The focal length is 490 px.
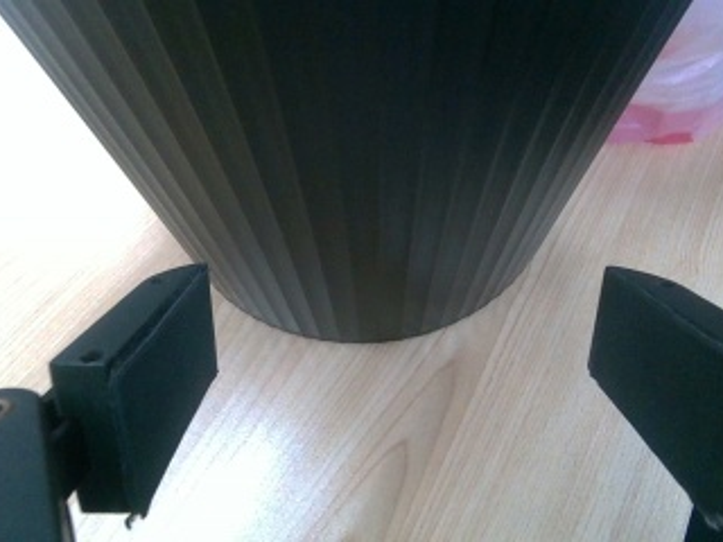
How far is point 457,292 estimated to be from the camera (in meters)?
0.187

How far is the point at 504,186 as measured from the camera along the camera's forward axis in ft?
0.436

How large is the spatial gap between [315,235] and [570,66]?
75mm

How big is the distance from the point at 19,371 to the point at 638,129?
0.328 metres

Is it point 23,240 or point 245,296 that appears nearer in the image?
point 245,296

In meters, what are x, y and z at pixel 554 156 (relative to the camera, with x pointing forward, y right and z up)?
(0.131, 0.052, 0.031)

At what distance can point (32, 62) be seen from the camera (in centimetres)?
33.5

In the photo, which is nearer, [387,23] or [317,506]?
[387,23]

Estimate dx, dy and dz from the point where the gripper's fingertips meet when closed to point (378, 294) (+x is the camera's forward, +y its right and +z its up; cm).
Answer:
(5.9, -0.4, -0.2)

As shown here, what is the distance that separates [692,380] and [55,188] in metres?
0.304

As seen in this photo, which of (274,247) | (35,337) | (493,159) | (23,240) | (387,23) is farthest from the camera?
(23,240)

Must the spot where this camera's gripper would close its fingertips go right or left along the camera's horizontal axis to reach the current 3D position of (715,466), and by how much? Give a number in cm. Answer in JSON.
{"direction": "right", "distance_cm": 4.1}

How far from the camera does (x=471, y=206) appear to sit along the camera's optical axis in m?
0.136

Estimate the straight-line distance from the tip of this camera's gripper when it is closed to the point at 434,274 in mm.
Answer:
55

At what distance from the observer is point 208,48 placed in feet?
0.286

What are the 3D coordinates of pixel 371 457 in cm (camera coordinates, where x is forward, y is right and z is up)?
(19.3, 0.4, -7.4)

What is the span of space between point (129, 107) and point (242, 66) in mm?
35

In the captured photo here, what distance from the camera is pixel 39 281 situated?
0.241 metres

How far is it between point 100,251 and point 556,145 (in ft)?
0.728

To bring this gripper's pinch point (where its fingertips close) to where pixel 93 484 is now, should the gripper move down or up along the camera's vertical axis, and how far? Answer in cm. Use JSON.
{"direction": "down", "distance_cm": 2.4}

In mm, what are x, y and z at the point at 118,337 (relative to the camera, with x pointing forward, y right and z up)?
(71, -36, -10)

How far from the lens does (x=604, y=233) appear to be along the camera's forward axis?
0.788 feet

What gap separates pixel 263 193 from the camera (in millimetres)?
124

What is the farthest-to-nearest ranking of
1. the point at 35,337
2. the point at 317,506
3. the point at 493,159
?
the point at 35,337
the point at 317,506
the point at 493,159

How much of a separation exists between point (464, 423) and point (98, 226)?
0.208 metres

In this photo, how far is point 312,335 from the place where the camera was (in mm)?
210

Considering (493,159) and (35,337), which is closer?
(493,159)
